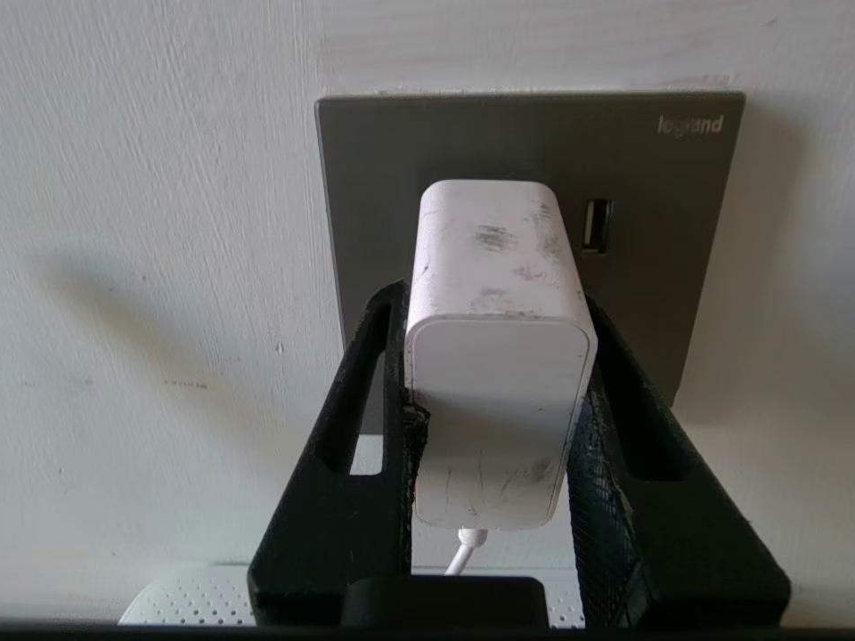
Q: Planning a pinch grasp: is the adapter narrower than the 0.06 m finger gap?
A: Yep.
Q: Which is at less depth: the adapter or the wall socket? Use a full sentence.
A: In this photo, of the adapter and the wall socket, the one closer to the camera is the adapter.
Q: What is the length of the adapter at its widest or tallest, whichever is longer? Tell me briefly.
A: Physically, the adapter is about 0.069 m in length.
